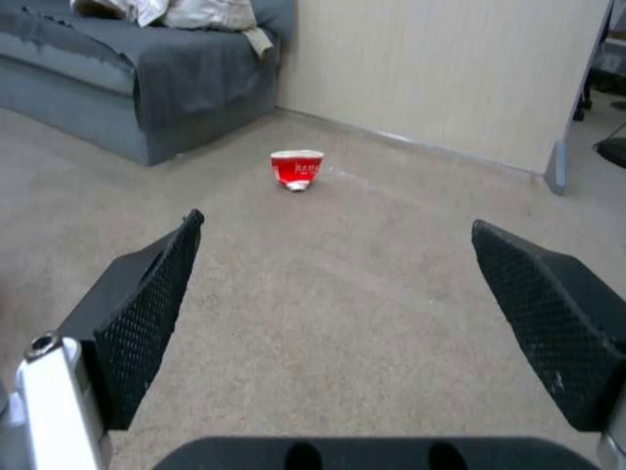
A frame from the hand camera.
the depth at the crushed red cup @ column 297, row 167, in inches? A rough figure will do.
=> 38 inches
